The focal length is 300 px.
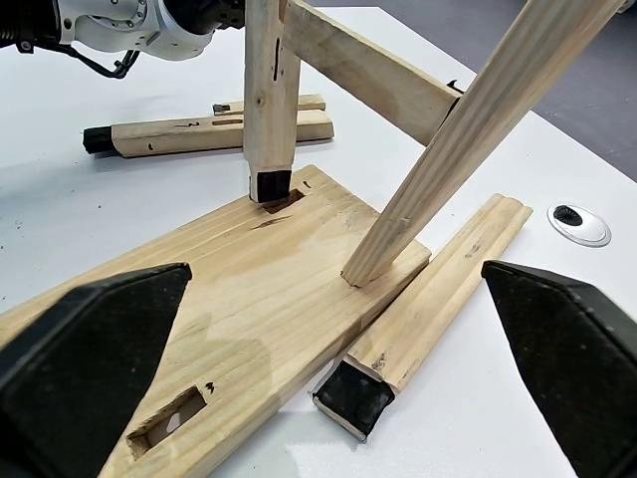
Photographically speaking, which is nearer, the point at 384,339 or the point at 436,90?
the point at 436,90

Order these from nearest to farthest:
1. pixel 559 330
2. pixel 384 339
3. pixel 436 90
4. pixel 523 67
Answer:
pixel 559 330 → pixel 523 67 → pixel 436 90 → pixel 384 339

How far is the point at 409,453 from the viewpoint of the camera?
0.545ft

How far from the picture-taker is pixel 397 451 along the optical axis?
16.6 centimetres

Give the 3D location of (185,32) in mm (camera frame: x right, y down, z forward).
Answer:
(-128, -195, 266)

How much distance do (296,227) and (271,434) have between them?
135 millimetres

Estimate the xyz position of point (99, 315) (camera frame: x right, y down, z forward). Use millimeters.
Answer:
(-48, 13, 63)

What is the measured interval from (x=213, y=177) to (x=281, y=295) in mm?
168

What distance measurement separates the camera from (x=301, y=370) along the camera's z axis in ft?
0.550

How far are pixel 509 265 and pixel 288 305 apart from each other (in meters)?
0.131

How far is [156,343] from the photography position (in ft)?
0.264

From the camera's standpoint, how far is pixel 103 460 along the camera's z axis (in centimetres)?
6.4

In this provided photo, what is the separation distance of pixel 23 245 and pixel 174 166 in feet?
0.444

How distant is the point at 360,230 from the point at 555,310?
0.169 m

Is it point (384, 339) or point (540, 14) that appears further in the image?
point (384, 339)

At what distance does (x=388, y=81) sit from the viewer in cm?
14.5

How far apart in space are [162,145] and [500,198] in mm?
329

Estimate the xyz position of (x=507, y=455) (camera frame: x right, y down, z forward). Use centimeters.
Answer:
(9.9, 11.3, 16.9)

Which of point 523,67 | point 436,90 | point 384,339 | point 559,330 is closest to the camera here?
point 559,330

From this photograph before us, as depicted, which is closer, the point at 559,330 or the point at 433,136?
the point at 559,330

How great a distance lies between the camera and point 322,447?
0.541 ft

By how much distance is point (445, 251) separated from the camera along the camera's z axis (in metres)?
0.227

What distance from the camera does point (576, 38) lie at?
0.089 m
